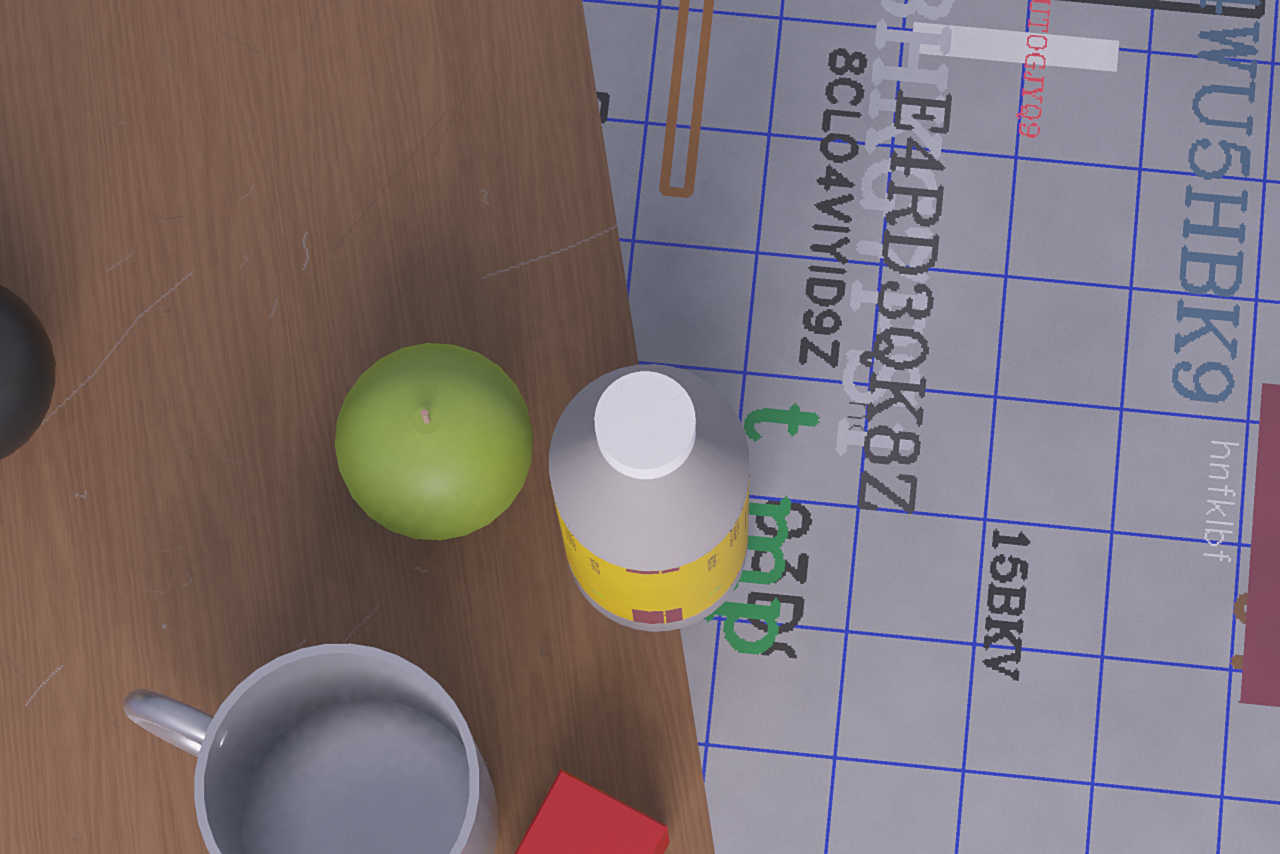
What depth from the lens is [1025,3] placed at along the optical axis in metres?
1.30

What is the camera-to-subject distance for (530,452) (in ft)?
4.03

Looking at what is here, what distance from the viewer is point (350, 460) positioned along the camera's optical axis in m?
1.22

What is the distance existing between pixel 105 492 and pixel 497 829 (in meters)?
0.18

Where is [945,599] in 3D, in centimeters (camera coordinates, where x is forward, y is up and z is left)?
(124.8, -5.9, -10.5)

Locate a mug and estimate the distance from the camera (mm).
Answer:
[332, 759], 1236 mm

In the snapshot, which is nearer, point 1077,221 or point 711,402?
point 711,402

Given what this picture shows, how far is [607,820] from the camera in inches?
46.69

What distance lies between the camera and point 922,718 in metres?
1.24

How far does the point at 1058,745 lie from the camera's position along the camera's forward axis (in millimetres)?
1235

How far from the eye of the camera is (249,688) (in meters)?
1.15

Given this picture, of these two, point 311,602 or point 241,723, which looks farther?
point 311,602

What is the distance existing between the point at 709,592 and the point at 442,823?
122 millimetres

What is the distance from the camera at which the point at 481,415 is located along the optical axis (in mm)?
1207

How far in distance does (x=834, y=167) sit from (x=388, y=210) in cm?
15.8

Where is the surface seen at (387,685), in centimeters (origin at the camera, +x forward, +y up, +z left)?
(120.6, -8.6, 8.4)

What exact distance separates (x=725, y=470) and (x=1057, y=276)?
20.7 centimetres
